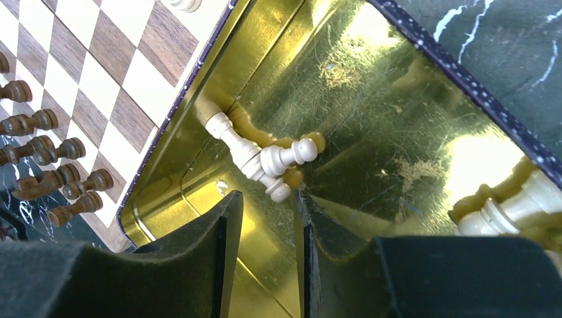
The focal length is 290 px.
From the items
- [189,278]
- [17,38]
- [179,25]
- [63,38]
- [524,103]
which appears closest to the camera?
[189,278]

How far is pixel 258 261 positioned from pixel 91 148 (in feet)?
0.463

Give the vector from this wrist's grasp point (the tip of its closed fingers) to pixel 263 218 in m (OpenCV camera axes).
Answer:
(-0.003, 0.018, 0.031)

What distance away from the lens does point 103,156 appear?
0.649ft

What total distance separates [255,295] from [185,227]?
0.118m

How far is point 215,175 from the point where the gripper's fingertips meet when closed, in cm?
5.0

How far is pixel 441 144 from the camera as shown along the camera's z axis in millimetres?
122

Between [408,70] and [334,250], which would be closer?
[334,250]

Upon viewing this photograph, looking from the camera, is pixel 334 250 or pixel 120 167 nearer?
pixel 334 250

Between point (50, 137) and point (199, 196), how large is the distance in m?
0.135

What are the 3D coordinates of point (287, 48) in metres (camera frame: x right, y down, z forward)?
(0.003, -0.054, 0.136)

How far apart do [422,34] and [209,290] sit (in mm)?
92

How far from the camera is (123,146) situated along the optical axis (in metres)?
0.184

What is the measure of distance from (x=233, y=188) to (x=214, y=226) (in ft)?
0.289

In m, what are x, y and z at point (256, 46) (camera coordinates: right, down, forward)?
(-0.011, -0.051, 0.126)

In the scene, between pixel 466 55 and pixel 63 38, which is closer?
pixel 466 55

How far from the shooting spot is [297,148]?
0.141 metres

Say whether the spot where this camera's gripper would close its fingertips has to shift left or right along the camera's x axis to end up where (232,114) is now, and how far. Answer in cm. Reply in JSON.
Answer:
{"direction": "left", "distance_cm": 2.0}

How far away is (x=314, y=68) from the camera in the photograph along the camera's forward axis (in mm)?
134

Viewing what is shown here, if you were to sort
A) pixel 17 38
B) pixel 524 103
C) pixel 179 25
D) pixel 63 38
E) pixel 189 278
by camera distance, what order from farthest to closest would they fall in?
pixel 17 38, pixel 63 38, pixel 179 25, pixel 524 103, pixel 189 278

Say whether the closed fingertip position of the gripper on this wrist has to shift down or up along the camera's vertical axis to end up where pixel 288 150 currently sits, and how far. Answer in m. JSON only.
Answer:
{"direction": "up", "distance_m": 0.023}

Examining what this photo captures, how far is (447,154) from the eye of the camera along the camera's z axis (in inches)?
4.80

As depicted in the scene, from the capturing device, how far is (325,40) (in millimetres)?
128

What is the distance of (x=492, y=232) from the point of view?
0.110 m

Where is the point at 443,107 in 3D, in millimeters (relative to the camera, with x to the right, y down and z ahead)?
(66, -22, 117)

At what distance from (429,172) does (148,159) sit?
0.419ft

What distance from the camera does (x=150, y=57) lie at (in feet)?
0.488
